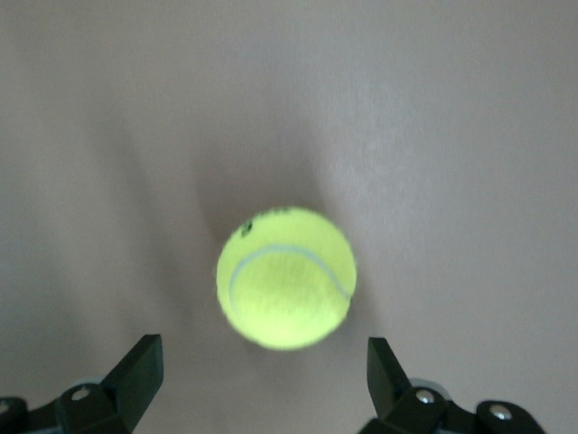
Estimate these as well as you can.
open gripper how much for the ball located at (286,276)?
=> 66 mm, roughly.
